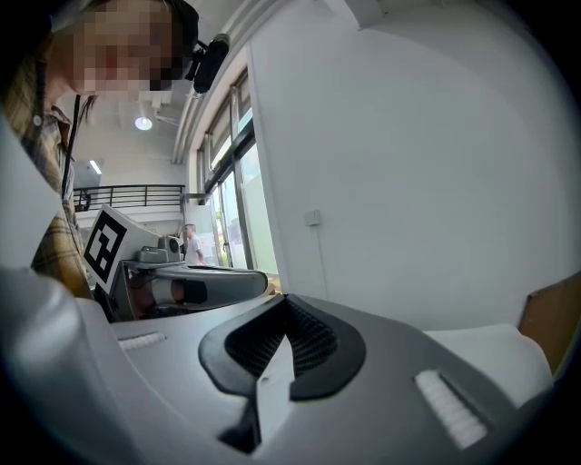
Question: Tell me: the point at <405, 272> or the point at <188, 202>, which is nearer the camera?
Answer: The point at <405, 272>

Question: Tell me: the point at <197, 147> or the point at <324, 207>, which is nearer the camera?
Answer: The point at <324, 207>

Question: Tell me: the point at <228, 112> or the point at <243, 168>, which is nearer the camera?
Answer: The point at <243, 168>

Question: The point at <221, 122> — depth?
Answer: Approx. 2.52 m

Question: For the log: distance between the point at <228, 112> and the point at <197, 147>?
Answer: Approx. 1.82 m

